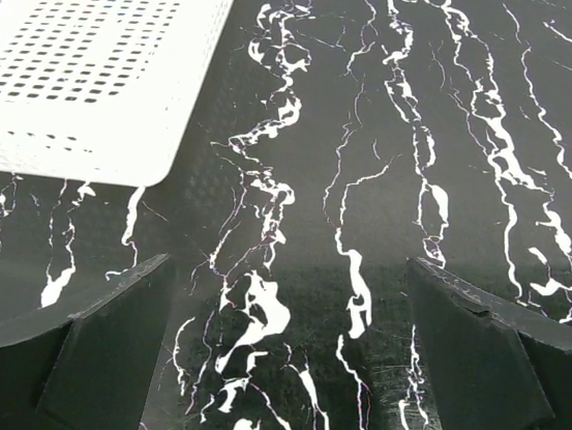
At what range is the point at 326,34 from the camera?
346 millimetres

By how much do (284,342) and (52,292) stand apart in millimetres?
140

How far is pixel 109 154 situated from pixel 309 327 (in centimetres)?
14.9

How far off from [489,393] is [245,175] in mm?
211

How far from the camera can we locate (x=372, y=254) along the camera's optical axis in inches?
9.43

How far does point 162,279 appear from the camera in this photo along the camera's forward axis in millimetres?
137

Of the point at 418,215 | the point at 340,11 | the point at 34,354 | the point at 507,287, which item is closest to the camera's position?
the point at 34,354

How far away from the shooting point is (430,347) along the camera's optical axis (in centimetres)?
12.5

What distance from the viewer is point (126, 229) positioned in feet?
0.84

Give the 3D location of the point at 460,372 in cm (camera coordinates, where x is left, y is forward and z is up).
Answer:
(-4.6, 10.3, -4.1)

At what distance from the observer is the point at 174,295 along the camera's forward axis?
23.3 cm

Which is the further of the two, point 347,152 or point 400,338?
point 347,152

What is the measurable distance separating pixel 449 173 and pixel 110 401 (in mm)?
238

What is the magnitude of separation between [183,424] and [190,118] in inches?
8.07

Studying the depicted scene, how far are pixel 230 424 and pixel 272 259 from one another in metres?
0.09

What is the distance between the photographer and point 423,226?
24.8 centimetres

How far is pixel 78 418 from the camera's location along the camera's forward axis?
8.5cm

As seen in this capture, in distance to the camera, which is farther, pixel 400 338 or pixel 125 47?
pixel 125 47

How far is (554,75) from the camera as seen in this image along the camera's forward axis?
309 millimetres

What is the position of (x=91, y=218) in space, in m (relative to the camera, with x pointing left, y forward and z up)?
(0.126, 0.262, -0.002)

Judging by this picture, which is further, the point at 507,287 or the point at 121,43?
the point at 121,43

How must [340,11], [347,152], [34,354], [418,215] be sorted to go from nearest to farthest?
[34,354], [418,215], [347,152], [340,11]

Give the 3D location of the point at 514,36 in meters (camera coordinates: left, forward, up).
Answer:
(-0.193, 0.334, 0.150)
